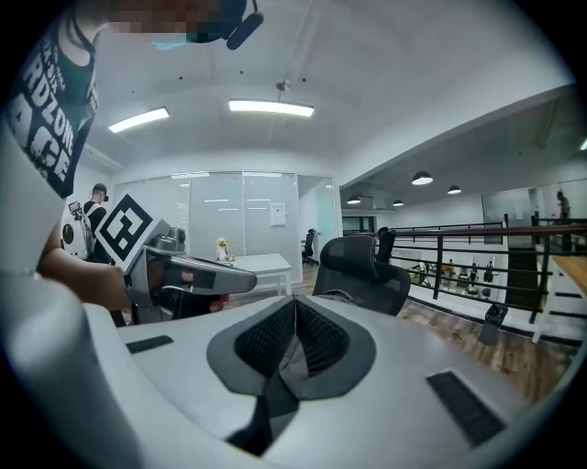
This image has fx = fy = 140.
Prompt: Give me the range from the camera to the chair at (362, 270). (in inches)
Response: 20.1 inches.

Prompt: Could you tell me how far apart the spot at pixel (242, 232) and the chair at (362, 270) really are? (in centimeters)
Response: 251.8 centimeters.

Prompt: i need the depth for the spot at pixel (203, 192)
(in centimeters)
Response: 244.8 centimeters.

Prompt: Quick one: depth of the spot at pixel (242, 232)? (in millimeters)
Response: 2642 millimeters.

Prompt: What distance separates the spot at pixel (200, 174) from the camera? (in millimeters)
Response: 2430 millimeters.

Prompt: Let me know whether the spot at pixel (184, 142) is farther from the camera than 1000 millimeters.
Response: Yes.

